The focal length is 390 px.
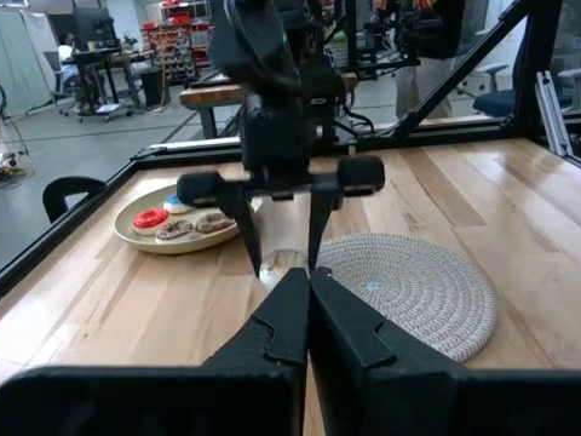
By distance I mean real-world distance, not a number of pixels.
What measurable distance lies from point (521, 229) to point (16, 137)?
525.4 cm

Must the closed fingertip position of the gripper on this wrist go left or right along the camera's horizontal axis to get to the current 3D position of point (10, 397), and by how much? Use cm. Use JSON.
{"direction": "left", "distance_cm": 3.1}

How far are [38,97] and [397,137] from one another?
17.156ft

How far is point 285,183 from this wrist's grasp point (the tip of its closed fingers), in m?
0.25

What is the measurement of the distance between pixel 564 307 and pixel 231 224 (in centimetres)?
35.4

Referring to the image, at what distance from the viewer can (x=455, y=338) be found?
1.038 ft

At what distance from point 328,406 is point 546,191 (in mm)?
571

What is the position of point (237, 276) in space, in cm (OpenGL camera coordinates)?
(-5.7, -6.3, -42.2)

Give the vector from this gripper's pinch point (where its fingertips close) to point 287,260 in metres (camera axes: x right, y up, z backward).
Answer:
(-0.010, -0.026, -0.308)

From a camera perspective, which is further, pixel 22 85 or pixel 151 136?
pixel 22 85

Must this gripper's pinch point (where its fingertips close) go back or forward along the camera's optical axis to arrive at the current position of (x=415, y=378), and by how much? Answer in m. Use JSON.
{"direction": "back", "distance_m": 0.064}

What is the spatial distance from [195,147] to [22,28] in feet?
16.41

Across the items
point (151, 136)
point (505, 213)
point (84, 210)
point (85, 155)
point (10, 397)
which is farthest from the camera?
point (151, 136)

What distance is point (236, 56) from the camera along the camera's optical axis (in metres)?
0.30

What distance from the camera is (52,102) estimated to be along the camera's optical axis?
16.115ft

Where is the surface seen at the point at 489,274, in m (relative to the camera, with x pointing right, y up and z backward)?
(0.196, -0.056, -0.391)

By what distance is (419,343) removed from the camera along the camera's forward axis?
66 millimetres

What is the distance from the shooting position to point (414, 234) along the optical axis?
18.35 inches

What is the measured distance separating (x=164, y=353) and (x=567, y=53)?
3521 mm

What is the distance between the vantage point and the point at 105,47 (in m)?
4.62

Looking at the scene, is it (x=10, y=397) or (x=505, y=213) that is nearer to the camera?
(x=10, y=397)

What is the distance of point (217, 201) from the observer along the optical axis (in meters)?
0.37

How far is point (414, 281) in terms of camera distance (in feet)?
1.26

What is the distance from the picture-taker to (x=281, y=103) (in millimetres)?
335

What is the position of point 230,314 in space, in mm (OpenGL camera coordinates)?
(-57, -91, -369)

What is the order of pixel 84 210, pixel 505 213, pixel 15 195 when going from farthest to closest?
pixel 15 195
pixel 84 210
pixel 505 213

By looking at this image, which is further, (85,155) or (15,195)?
(85,155)
